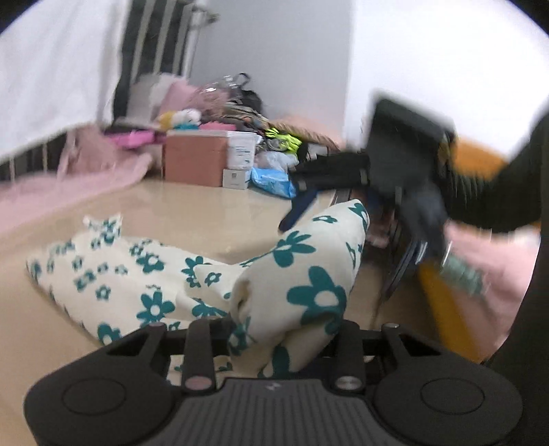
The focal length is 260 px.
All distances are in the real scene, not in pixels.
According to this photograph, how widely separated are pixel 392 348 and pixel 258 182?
0.58 metres

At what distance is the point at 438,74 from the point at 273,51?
895 mm

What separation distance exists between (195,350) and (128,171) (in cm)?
71.4

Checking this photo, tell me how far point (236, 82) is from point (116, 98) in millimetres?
606

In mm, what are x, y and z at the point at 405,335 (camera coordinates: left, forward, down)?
(-49, 82, 33)

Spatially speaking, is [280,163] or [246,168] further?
[280,163]

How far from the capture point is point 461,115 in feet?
3.25

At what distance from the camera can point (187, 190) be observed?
0.57 metres

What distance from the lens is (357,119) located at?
108.6 cm

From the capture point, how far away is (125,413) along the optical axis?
4.1 centimetres

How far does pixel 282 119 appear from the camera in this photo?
3.371ft

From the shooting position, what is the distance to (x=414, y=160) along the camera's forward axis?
21.8 centimetres

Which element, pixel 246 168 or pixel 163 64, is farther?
pixel 163 64

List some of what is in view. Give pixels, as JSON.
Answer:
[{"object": "flowered garment", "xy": [154, 274]}]

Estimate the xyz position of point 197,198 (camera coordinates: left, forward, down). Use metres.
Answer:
(0.166, 0.520, -0.105)

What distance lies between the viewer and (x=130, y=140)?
0.63m

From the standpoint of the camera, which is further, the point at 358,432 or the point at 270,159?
the point at 270,159

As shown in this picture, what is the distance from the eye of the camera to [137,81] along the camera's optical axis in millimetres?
743
